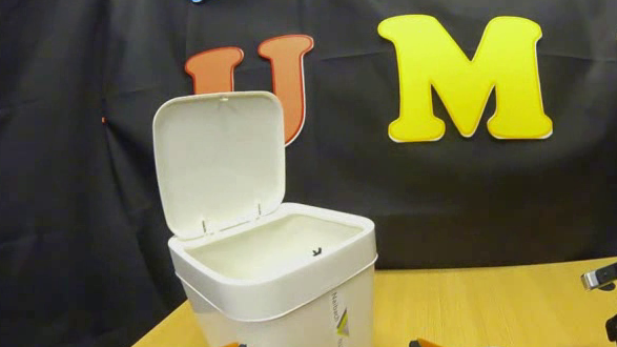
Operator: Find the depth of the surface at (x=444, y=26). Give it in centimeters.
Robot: 56.6 cm
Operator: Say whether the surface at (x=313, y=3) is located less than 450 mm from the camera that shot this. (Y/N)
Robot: N
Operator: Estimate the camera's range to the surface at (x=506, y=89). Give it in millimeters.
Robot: 548 mm
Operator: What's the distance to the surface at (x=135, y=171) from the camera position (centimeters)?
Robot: 80.0 cm
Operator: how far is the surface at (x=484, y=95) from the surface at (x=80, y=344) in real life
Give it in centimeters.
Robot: 120.2 cm
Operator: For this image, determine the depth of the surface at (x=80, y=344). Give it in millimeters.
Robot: 661 mm
